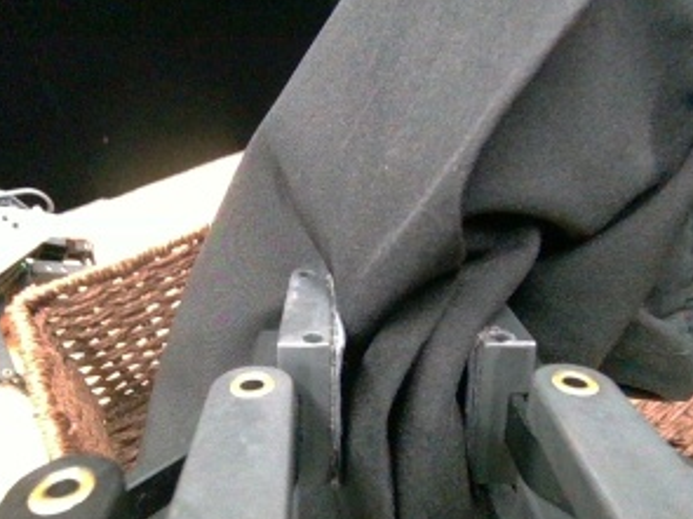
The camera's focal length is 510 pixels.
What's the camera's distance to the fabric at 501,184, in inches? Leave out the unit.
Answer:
3.7
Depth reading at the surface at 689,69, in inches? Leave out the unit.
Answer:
3.9
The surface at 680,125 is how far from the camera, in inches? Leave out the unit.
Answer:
4.1
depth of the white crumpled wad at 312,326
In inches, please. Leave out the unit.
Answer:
Not found.
